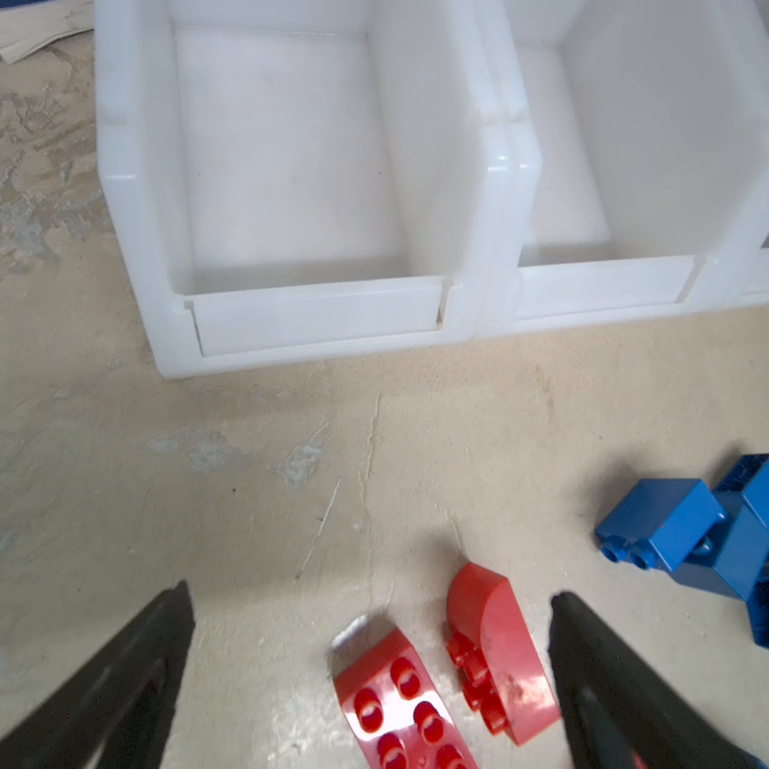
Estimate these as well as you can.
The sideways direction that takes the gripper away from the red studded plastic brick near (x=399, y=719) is left.
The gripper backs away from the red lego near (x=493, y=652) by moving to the left.
